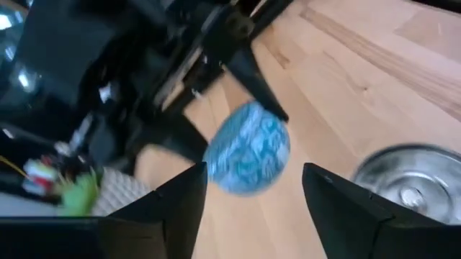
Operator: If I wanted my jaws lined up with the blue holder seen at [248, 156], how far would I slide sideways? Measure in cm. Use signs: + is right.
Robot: -0.1
